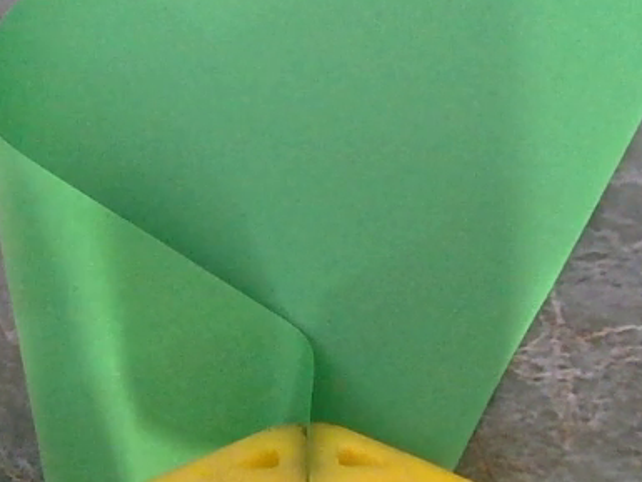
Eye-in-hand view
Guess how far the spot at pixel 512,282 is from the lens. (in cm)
It's roughly 8.7 cm from the lens.
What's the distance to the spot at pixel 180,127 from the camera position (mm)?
The depth is 104 mm.
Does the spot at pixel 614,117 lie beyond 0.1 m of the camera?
No.
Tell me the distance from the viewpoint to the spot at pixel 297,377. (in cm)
Close to 9.5 cm.
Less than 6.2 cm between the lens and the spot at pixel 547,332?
No.
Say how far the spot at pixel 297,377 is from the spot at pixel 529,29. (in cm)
Close to 5.8 cm.
